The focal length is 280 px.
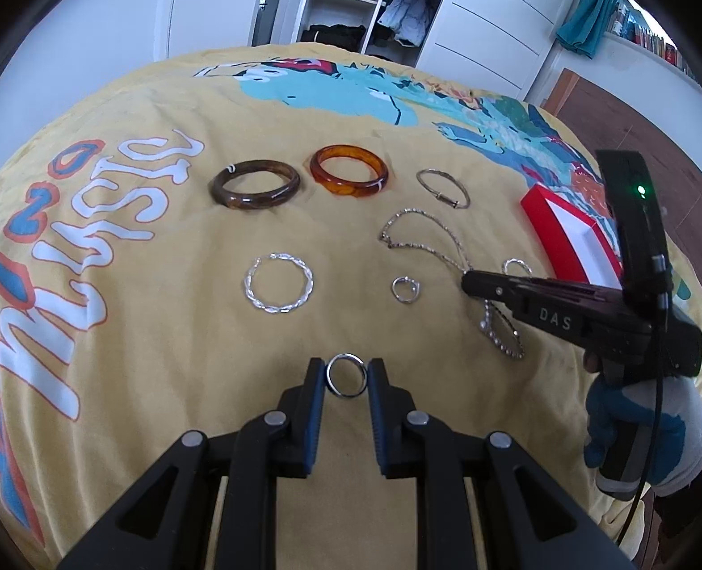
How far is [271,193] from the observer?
0.198 metres

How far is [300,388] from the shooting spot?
9.7 centimetres

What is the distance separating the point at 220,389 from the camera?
10.9cm

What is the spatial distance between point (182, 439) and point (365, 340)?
0.107m

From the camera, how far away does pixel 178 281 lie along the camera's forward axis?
0.134 metres

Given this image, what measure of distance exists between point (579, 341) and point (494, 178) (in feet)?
1.081

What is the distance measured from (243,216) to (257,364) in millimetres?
110

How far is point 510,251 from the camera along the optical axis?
0.248 m

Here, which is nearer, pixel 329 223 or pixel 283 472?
pixel 283 472

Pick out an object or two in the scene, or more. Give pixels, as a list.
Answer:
- plain silver ring (347,375)

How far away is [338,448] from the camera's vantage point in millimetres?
109

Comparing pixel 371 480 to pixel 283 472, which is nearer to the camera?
pixel 283 472

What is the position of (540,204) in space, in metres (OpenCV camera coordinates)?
(0.244, -0.106, 0.281)

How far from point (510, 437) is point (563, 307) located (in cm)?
7.0

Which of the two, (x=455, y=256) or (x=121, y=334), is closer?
(x=121, y=334)

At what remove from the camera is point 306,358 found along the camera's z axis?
13.2 cm

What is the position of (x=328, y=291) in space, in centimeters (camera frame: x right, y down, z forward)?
(-1.3, 0.4, 16.2)

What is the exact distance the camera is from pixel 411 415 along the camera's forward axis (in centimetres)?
7.7
